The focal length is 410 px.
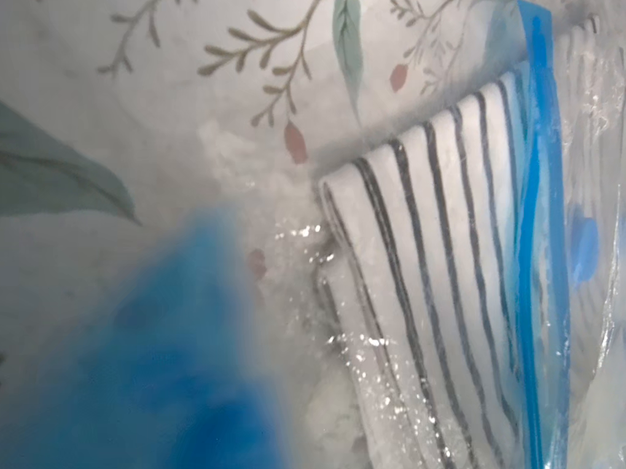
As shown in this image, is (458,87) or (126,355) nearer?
(126,355)

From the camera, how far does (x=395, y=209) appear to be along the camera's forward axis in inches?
5.16

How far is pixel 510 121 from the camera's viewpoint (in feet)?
0.561

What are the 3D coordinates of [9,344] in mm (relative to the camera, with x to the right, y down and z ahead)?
(-49, 17, 71)

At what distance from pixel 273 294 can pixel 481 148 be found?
0.104 metres

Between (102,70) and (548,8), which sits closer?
(102,70)

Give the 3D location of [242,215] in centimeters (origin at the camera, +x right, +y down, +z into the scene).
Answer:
(-1.6, -0.4, 9.9)

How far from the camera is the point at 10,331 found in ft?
0.233

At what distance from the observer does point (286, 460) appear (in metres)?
0.109

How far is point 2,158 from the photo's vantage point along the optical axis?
71 millimetres

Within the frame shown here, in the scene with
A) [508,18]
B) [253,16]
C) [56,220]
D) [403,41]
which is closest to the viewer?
[56,220]

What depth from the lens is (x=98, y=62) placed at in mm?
80

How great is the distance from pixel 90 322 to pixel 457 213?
0.391 feet

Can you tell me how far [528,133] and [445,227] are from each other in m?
0.070

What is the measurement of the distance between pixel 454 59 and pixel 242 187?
102mm

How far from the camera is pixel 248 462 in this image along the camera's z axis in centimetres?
10.1

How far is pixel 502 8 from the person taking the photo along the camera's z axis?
180 millimetres

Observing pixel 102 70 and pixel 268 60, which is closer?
pixel 102 70

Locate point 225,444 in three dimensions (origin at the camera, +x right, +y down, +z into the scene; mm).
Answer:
(-20, 47, 97)

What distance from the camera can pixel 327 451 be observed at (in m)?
0.118

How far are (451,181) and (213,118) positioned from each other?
0.293 ft

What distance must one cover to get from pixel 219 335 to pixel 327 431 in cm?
4.8

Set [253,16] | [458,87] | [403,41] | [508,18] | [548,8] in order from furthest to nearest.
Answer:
1. [548,8]
2. [508,18]
3. [458,87]
4. [403,41]
5. [253,16]
